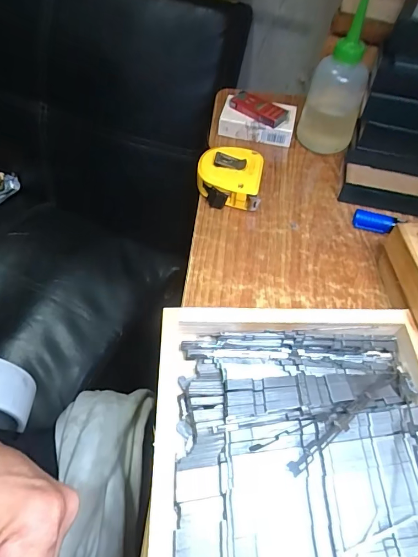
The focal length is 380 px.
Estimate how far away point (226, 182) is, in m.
0.38
